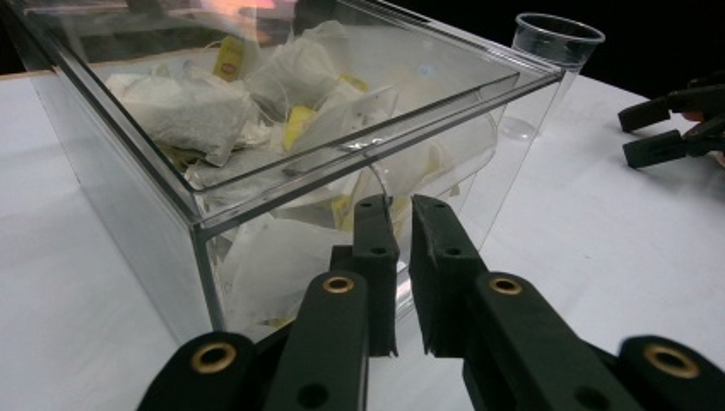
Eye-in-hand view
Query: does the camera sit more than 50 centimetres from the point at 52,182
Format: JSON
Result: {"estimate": false}
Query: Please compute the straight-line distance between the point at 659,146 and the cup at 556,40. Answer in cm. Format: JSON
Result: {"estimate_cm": 13.0}
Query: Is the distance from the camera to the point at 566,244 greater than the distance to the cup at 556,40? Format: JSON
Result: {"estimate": false}
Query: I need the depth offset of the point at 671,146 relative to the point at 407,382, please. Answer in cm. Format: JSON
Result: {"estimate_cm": 14.5}
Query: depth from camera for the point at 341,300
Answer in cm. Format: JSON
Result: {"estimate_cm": 6.5}
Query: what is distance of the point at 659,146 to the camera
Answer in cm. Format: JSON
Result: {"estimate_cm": 31.1}
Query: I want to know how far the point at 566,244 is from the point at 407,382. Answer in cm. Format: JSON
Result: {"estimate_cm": 15.0}
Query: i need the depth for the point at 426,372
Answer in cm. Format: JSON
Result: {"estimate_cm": 16.4}
